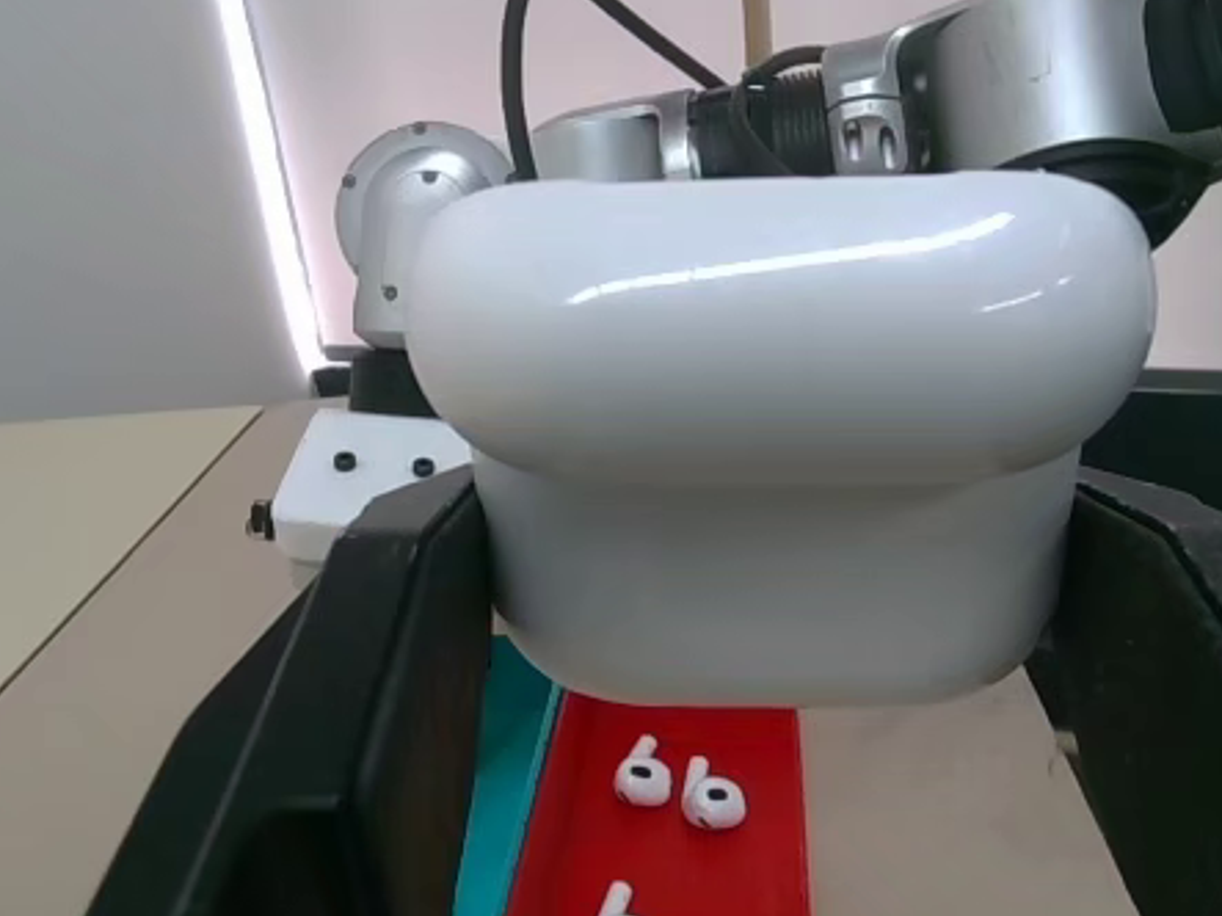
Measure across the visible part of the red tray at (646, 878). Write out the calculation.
Actual size: about 7.9 cm
Endpoints: (518, 871), (807, 887)
Apparent size = sqrt((807 - 518)^2 + (887 - 871)^2) = 289 px
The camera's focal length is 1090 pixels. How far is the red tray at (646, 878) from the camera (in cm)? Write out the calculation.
Distance from the camera = focal length * actual size / apparent size = 1090 * 7.9 / 289 = 29.8 cm
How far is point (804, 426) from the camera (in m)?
0.075
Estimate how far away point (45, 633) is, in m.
0.450
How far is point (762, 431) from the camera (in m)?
0.076
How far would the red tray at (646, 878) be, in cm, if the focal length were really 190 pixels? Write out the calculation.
Distance from the camera = focal length * actual size / apparent size = 190 * 7.9 / 289 = 5.2 cm
